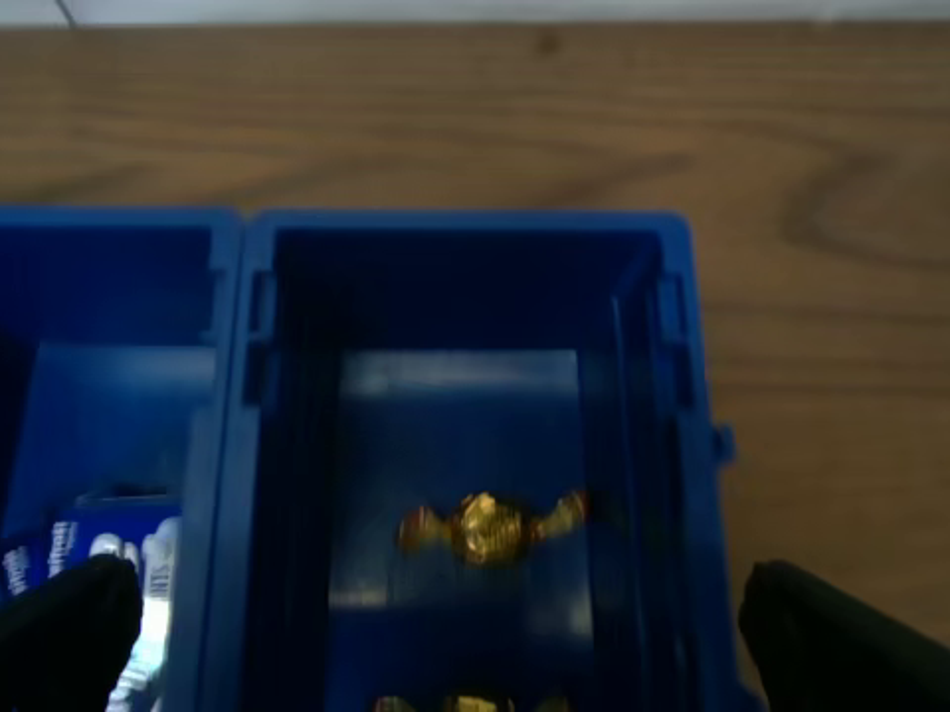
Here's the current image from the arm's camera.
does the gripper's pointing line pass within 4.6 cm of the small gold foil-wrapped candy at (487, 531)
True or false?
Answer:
False
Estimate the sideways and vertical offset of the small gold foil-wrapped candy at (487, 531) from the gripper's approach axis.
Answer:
10 mm right, then 63 mm down
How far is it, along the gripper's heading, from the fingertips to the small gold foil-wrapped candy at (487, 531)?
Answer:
74 mm
